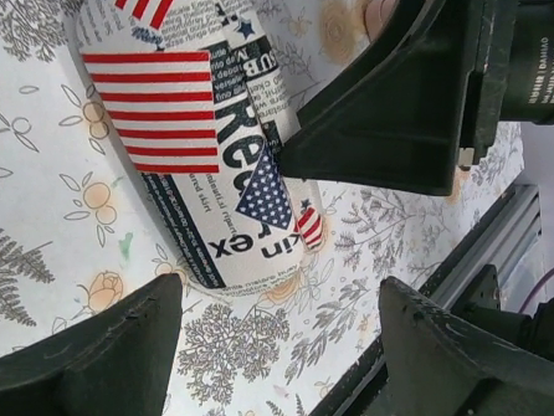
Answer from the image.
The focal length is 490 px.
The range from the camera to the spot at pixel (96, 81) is 21 cm.
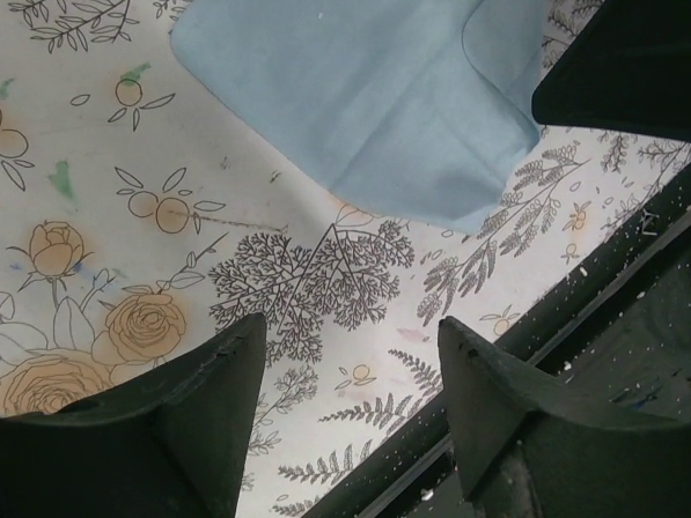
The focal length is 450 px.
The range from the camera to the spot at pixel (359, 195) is 18 cm.
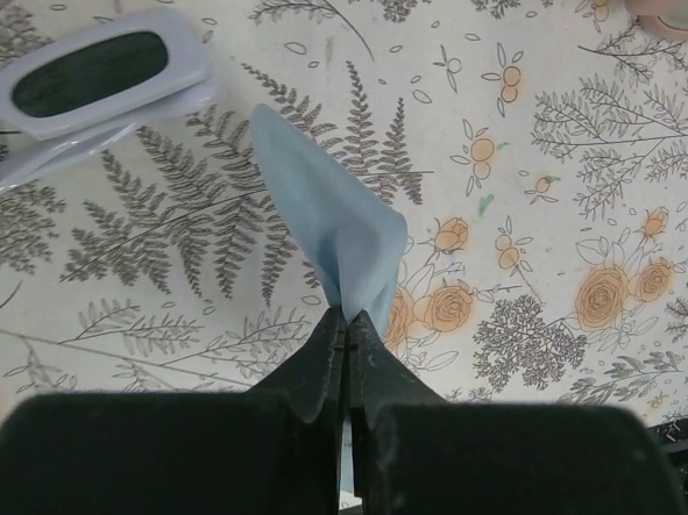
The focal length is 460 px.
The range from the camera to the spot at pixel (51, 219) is 17 cm.
